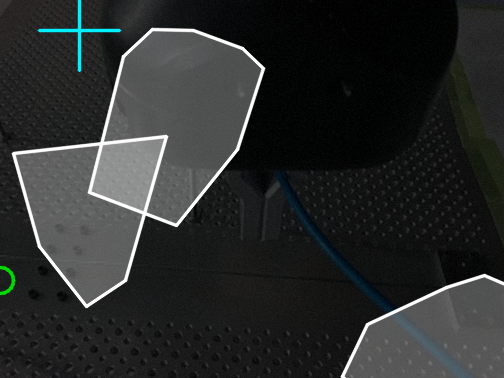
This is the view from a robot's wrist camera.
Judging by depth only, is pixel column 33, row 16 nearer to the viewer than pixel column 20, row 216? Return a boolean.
False
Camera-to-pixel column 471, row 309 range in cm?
Pixel column 471, row 309 sits about 52 centimeters away.
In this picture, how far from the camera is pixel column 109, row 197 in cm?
Roughly 60 centimeters.
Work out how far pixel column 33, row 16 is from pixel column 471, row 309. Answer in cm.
It comes to 87 centimeters.
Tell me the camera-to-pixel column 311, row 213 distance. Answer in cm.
61 centimeters from the camera.
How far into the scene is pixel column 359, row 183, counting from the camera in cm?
The depth is 65 centimeters.
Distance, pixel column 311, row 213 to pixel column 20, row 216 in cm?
Straight line: 36 centimeters.
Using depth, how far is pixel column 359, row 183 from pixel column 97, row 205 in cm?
~34 centimeters
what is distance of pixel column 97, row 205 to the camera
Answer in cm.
It's about 59 centimeters away.
